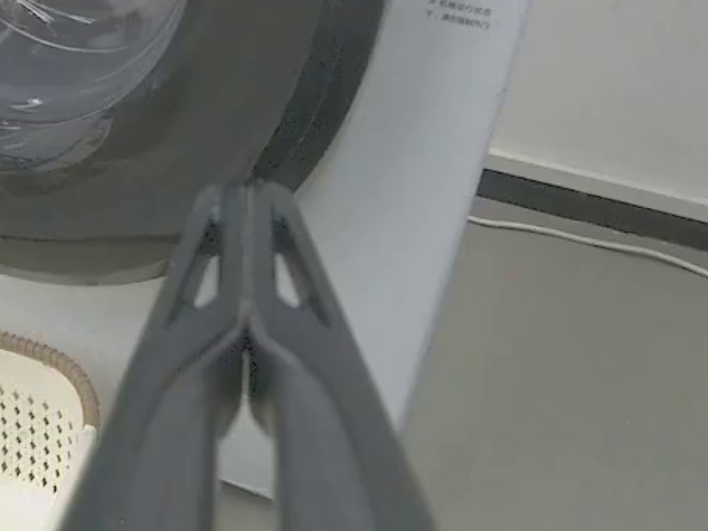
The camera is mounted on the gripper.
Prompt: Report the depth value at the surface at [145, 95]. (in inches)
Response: 15.0 in

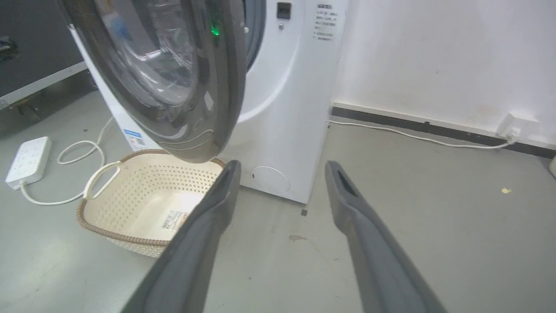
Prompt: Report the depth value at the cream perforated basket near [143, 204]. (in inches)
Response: 23.6 in

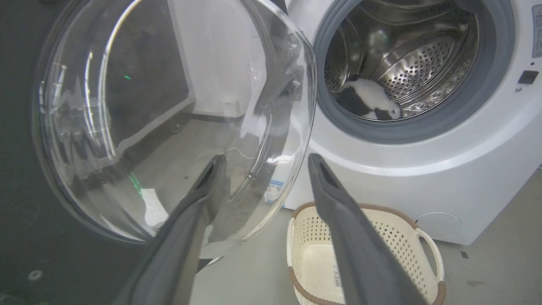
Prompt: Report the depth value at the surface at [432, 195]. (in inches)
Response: 19.1 in

